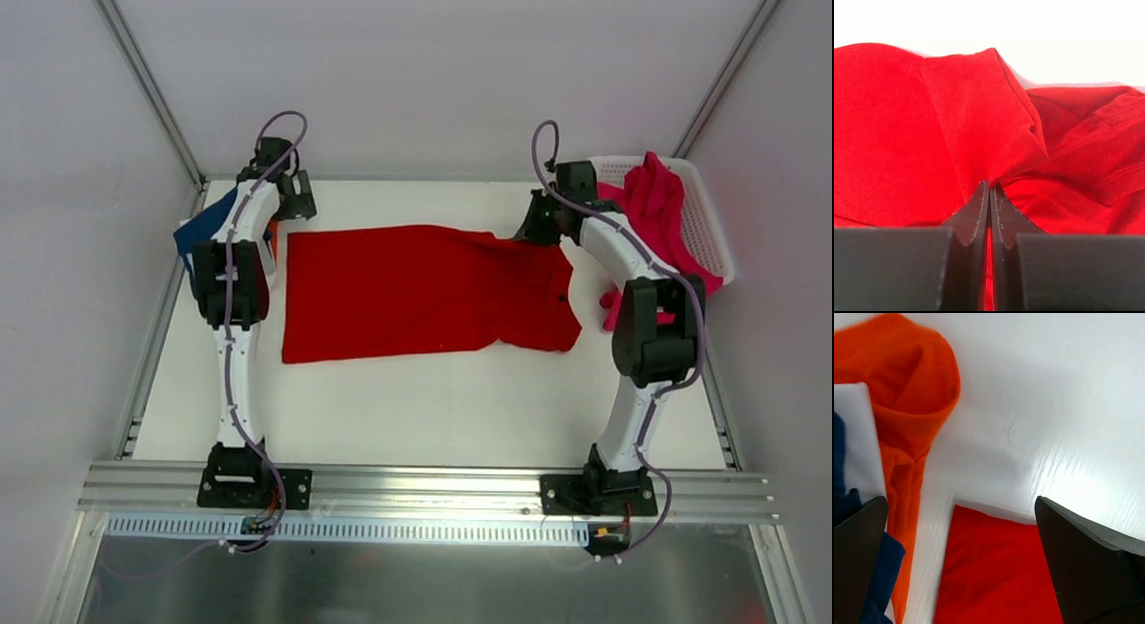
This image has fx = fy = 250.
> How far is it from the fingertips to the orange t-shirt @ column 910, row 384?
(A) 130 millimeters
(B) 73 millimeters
B
